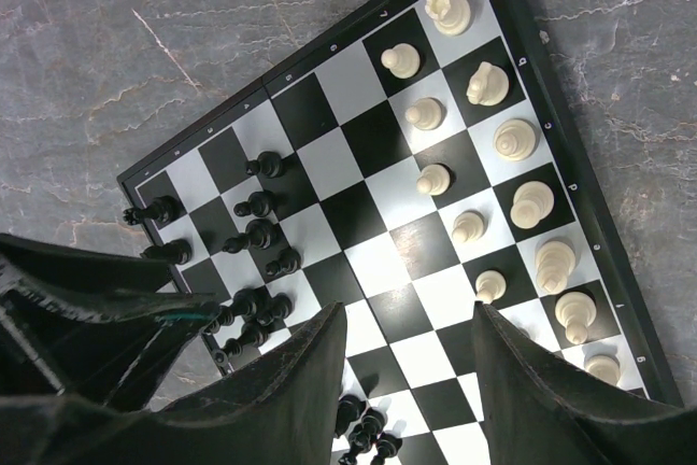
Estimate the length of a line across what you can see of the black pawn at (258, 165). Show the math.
Physical size ≈ 2.0 cm
Edges: (246, 165), (282, 165)
Size in pixels = 282 - 246 = 36 px
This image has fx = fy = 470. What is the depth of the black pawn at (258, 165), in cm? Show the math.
Distance = focal length × physical size / size in pixels = 470 × 2.0 / 36 = 26.1 cm
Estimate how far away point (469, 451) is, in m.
0.287
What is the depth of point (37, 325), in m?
0.150
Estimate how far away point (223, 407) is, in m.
0.070
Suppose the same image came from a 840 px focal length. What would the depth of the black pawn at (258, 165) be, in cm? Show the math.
Distance = focal length × physical size / size in pixels = 840 × 2.0 / 36 = 46.7 cm
